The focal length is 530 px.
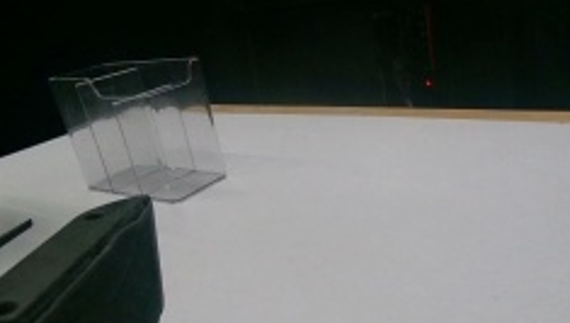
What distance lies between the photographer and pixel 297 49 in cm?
173.8

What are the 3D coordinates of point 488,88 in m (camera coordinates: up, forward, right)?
(0.273, 1.913, 0.763)

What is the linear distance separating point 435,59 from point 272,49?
776mm

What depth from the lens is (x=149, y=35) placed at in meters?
1.581

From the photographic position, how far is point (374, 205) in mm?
350

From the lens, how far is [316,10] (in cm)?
148.3

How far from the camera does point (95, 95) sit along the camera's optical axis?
0.430 m

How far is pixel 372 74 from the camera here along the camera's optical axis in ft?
5.737

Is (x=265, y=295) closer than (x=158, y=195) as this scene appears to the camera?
Yes

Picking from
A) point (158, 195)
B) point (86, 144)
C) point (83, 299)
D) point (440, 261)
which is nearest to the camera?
point (83, 299)

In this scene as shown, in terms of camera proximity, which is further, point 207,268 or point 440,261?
point 207,268

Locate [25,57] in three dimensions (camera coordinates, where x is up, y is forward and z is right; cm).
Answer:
(23.4, 127.1, -58.1)

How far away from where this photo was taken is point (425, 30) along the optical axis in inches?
84.35

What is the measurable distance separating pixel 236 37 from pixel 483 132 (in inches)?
54.04

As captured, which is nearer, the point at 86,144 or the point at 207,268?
the point at 207,268

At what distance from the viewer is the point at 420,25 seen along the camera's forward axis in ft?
7.095

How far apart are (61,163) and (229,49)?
1196 mm

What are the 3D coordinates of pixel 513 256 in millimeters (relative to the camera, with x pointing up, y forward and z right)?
(-49, 260, 118)

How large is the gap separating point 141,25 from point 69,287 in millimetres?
1587

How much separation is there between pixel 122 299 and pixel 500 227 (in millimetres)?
256

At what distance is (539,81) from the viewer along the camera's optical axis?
183.9 centimetres

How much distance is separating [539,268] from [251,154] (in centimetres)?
31.3

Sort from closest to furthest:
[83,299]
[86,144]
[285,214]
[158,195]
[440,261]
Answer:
[83,299] → [440,261] → [285,214] → [158,195] → [86,144]
